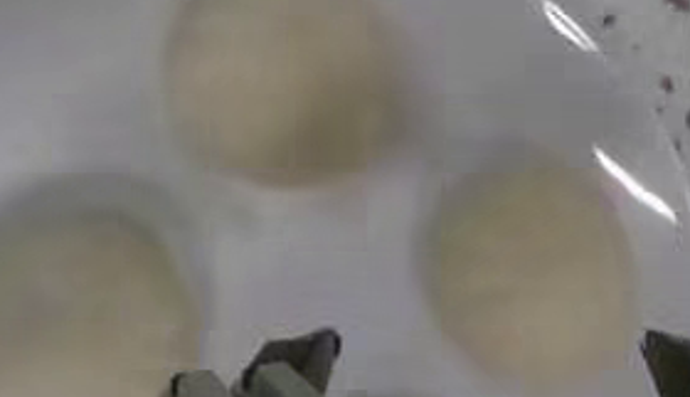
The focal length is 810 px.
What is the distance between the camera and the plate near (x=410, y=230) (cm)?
30.8
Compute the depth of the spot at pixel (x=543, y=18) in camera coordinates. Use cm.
32.7
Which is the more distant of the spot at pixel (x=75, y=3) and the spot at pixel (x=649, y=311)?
spot at pixel (x=649, y=311)
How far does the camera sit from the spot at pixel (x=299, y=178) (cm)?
30.1
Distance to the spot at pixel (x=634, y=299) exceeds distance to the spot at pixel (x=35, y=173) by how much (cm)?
4.5
